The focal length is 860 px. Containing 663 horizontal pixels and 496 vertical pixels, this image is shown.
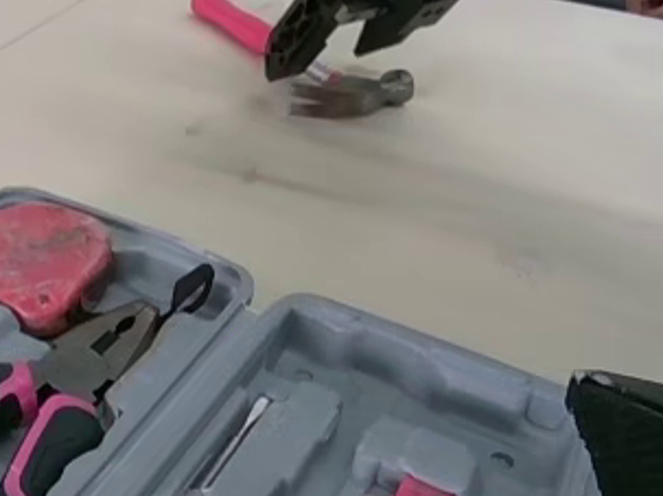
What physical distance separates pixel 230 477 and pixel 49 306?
9.4 cm

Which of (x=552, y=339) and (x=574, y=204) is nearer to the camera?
(x=552, y=339)

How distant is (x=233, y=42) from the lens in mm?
552

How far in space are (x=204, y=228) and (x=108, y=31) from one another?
235mm

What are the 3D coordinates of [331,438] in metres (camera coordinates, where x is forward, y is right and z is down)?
(0.264, -0.001, 0.059)

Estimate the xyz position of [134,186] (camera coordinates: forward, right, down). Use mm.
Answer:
(390, -90, -28)

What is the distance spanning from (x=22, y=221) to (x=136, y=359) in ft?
0.263

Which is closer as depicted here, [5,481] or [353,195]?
[5,481]

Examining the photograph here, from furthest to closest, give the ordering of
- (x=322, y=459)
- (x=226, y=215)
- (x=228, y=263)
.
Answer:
(x=226, y=215) > (x=228, y=263) > (x=322, y=459)

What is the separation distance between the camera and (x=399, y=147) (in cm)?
45.6

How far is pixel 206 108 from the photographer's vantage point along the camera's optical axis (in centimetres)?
46.8

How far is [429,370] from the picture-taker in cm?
29.4

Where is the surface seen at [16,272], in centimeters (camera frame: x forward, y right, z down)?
(29.6, -11.2, 0.8)

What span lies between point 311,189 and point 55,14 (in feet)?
0.857

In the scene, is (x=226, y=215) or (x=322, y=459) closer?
(x=322, y=459)

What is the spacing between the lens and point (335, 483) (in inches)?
9.80

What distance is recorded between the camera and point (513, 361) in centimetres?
32.1

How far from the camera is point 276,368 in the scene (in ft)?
0.955

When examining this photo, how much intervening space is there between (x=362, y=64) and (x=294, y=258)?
0.718 feet

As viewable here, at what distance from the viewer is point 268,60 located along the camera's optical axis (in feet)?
1.569

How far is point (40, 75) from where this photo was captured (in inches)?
18.89

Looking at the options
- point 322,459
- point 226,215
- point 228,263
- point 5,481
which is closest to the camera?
point 5,481

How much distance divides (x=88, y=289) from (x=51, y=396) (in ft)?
0.169
